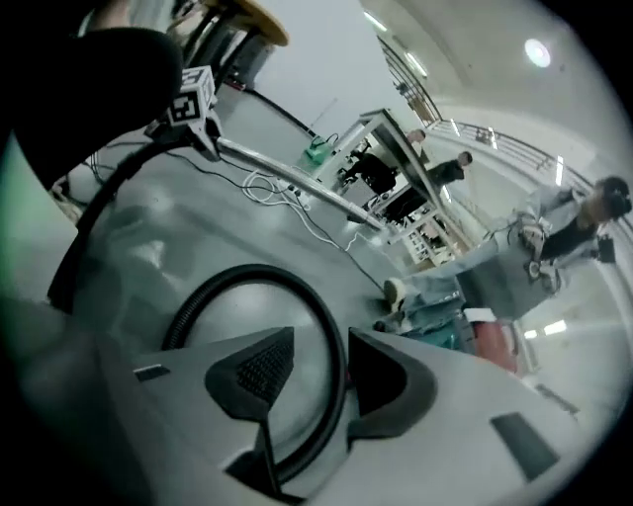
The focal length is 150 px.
The spot at (196, 168) is at a depth of 16 inches.
From the viewpoint of this photo, the spot at (200, 250) is 12 inches away.
From the lens, the spot at (316, 318) is about 17 inches away.
The extra depth of the spot at (308, 365) over the spot at (190, 291) is 3 inches.
The actual distance between the spot at (316, 318) and the spot at (256, 268) is close to 9 inches.
